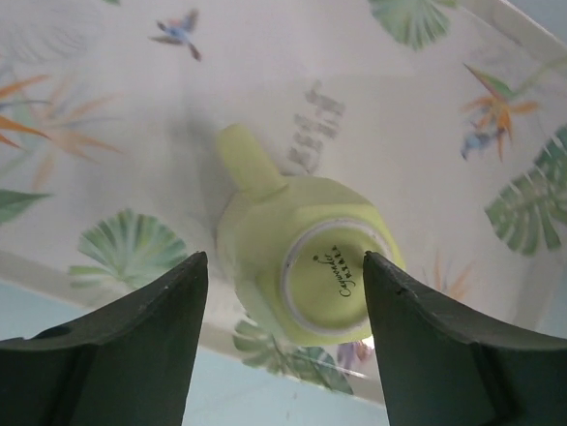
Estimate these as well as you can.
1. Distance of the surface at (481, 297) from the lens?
roughly 30.1 centimeters
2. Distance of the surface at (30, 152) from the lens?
roughly 22.1 centimeters
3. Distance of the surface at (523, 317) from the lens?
roughly 31.0 centimeters
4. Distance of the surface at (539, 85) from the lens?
roughly 30.0 centimeters
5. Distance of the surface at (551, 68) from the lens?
roughly 30.1 centimeters
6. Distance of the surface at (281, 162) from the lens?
roughly 25.3 centimeters
